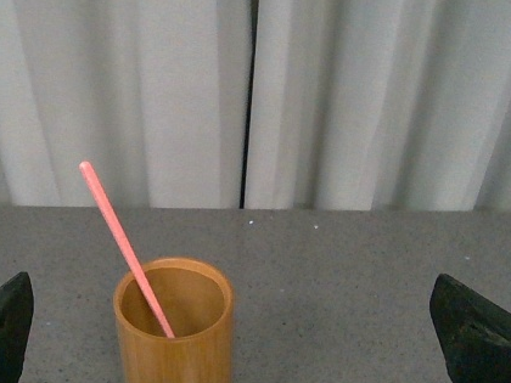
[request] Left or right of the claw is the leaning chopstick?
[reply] left
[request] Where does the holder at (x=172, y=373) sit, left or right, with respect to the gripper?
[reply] left
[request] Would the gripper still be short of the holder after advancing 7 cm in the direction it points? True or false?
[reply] true
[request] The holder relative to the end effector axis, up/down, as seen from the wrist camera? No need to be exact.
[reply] 19 cm down
